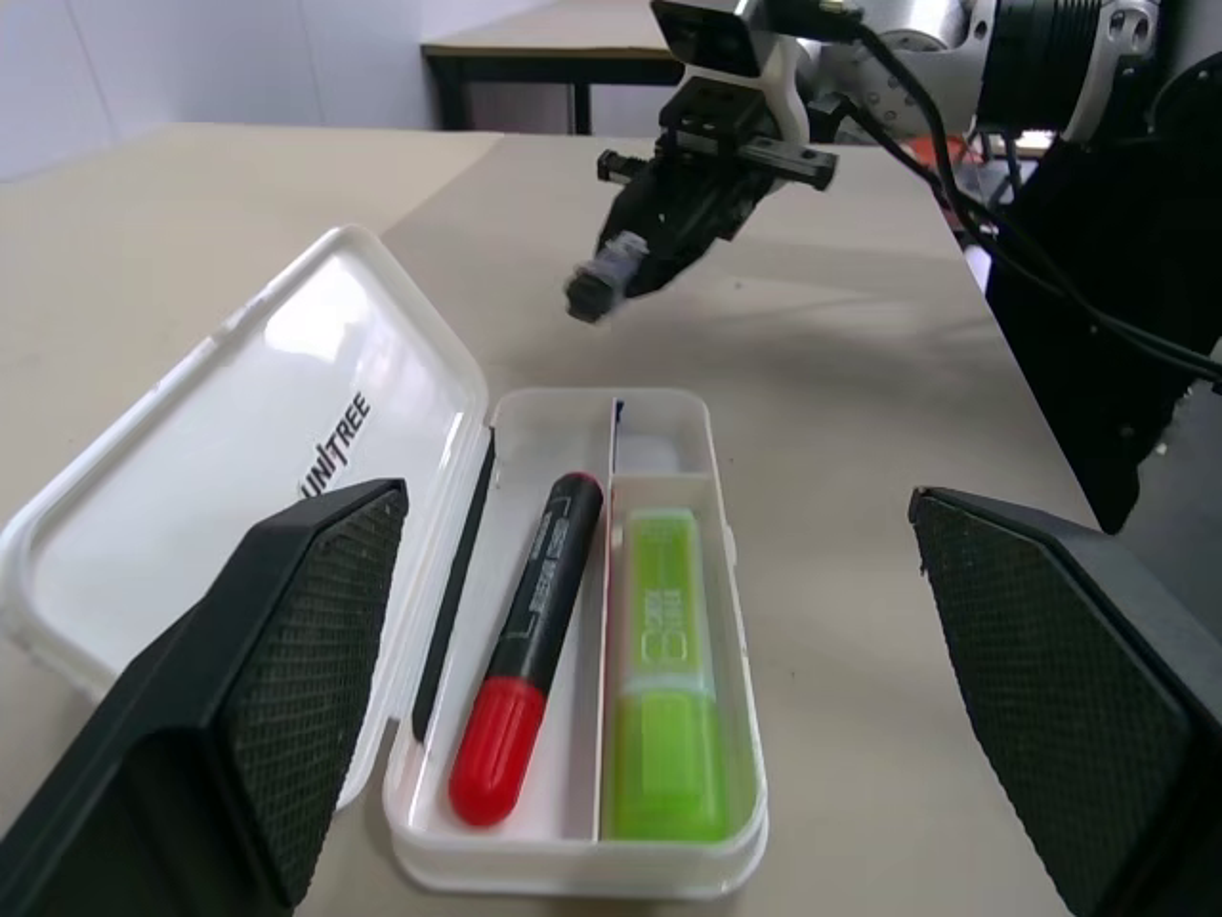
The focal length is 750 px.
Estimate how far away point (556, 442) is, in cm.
31.5
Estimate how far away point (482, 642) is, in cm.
23.0
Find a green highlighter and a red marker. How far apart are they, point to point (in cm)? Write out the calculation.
Green highlighter: pixel (663, 784), depth ≈ 18.2 cm
Red marker: pixel (506, 715), depth ≈ 19.8 cm
Offset in the image plane ≈ 4.2 cm
Depth offset = 19.8 - 18.2 = 1.6 cm
Straight-line distance = sqrt(offset in the image plane^2 + depth offset^2) = sqrt(4.2^2 + 1.6^2) = 4.5 cm
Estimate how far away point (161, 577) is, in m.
0.17
